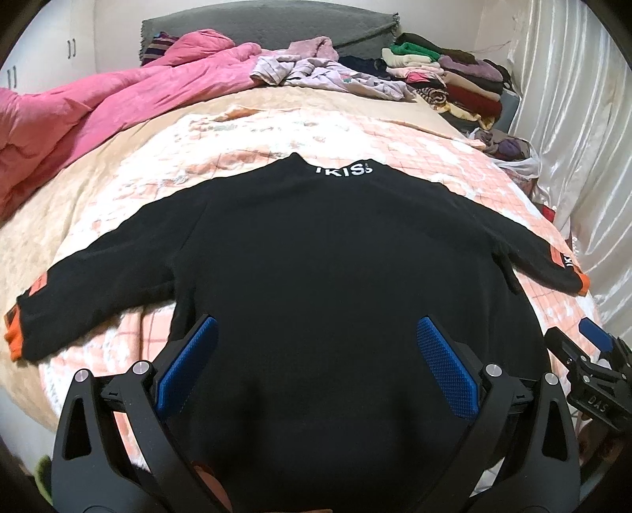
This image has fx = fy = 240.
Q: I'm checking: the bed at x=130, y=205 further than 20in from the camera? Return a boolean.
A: false
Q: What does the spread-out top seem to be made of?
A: Soft knit fabric
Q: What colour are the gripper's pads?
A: Blue
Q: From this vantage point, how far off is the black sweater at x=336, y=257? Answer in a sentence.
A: The black sweater at x=336, y=257 sits 9.5in from the camera.
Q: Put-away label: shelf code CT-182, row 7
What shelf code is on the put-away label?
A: The shelf code is CT-182.
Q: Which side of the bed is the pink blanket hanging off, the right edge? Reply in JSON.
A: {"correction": "The pink blanket is not on the right edge; it is on the left side of the bed.", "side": "left"}
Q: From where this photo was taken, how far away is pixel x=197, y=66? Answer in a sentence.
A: The camera sees pixel x=197, y=66 at a depth of 25.9in.
